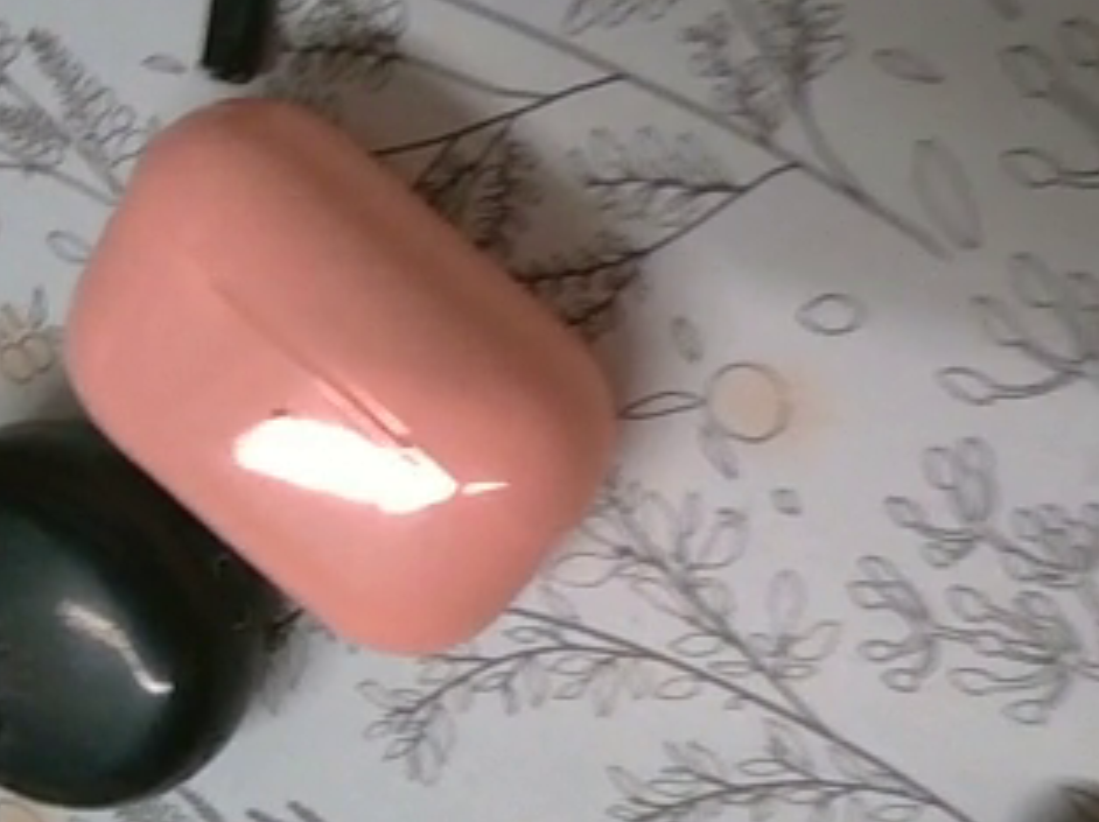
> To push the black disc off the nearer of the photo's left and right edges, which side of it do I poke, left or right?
right
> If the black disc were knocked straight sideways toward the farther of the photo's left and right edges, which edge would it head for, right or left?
right
